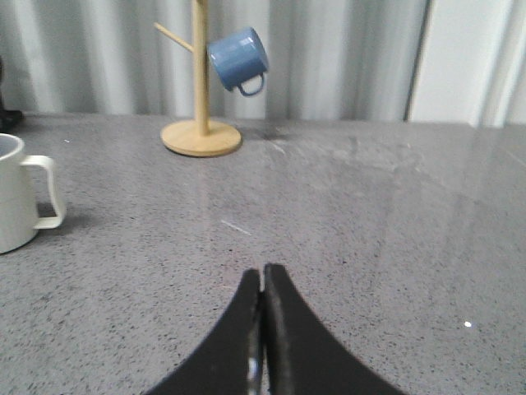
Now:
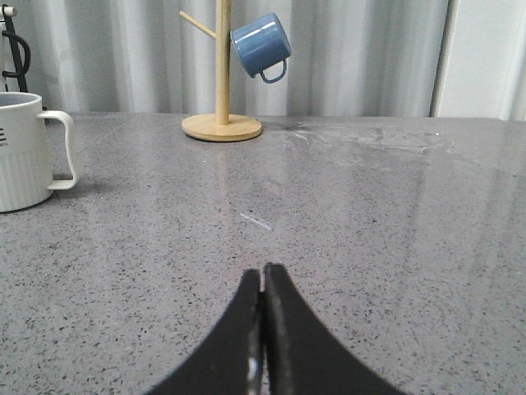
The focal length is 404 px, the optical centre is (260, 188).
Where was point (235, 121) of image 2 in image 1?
[215, 130]
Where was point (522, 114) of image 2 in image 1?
[491, 118]
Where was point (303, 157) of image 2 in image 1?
[281, 177]
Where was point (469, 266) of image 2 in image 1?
[424, 313]
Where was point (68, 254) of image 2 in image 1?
[60, 307]
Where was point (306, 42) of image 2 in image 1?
[285, 46]
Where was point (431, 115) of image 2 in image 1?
[405, 118]
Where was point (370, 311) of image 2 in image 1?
hidden
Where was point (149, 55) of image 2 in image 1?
[126, 57]
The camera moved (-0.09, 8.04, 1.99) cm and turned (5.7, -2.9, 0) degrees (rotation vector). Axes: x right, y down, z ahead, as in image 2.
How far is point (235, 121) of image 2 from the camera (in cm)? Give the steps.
Match in image 1: (215, 130)
Lens distortion: small
Without the rotation = (215, 130) rotated by (-5.7, 2.9, 0) degrees = (236, 171)
Parallax in y = 171 − 121 = 50 px
Pixels from centre = 171 − 188 = -17 px
Depth = (focal length × move down − pixels from centre × move ahead) / parallax = (404 × 8.04 − (-17) × 1.99) / 50 = (3248.16 − (-33.83)) / 50 = 3281.99 / 50 = 65.6 cm
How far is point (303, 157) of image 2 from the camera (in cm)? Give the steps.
Match in image 1: (281, 177)
Lens distortion: small
Without the rotation = (281, 177) rotated by (-5.7, 2.9, 0) degrees = (302, 217)
Parallax in y = 217 − 157 = 60 px
Pixels from centre = 217 − 188 = 29 px
Depth = (focal length × move down − pixels from centre × move ahead) / parallax = (404 × 8.04 − 29 × 1.99) / 60 = (3248.16 − 57.71) / 60 = 3190.45 / 60 = 53.2 cm
